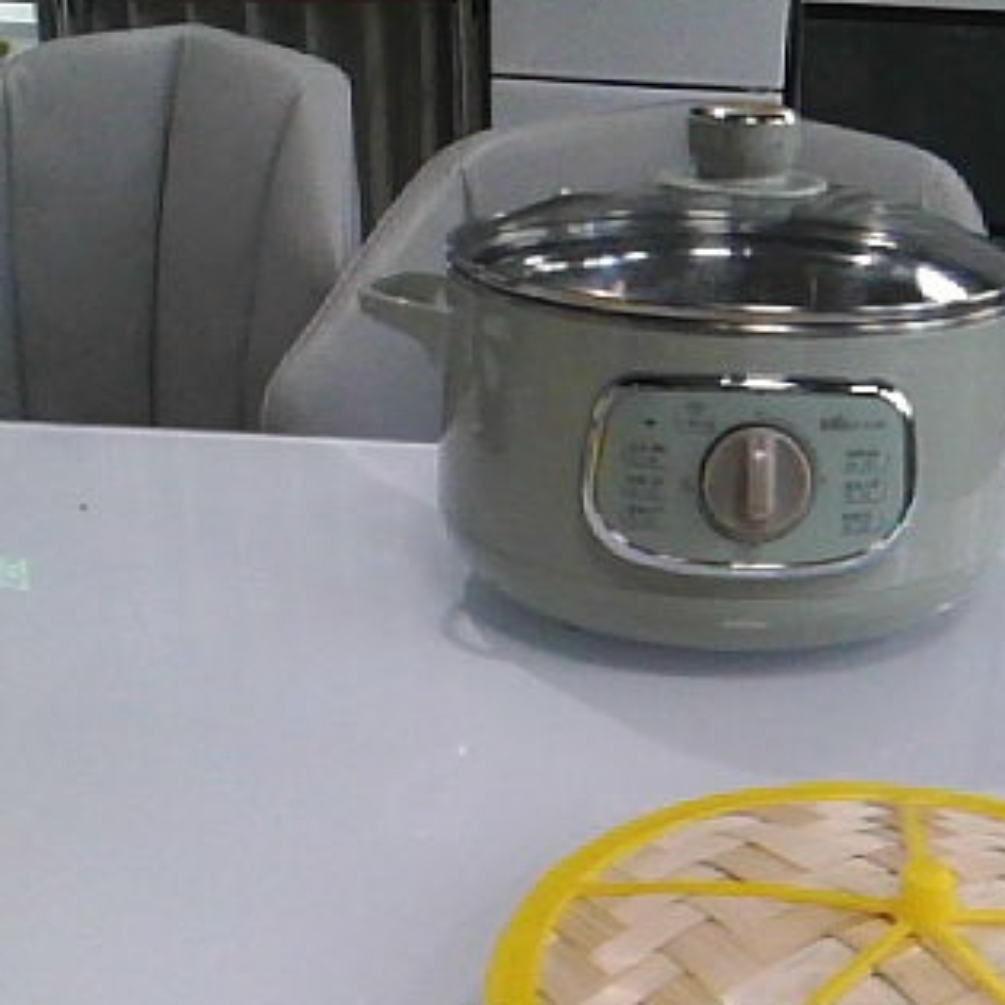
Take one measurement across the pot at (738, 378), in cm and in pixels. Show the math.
Physical size: about 25.2 cm
Opposite edges: (453, 234), (986, 561)
Size in the image = sqrt((986 - 453)^2 + (561 - 234)^2) = 625 px
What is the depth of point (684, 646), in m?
0.607
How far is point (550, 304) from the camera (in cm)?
56.4
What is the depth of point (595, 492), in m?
0.572
